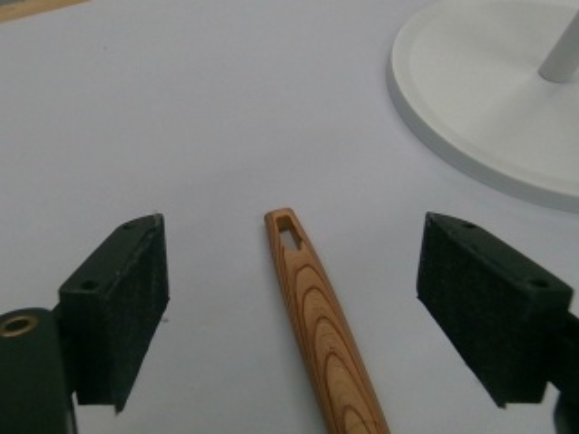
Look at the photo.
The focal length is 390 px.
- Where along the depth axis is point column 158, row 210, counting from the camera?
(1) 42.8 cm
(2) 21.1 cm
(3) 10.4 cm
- (2)
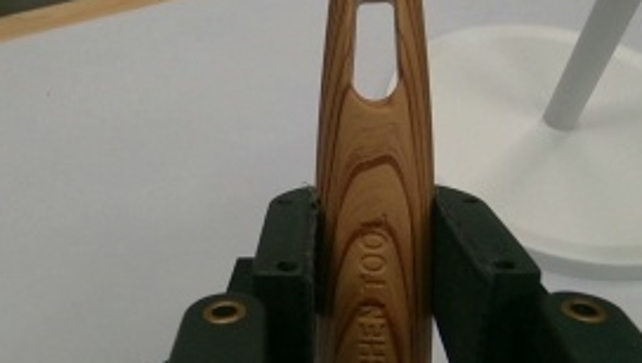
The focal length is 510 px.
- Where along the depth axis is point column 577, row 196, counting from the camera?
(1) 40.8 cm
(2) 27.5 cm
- (2)
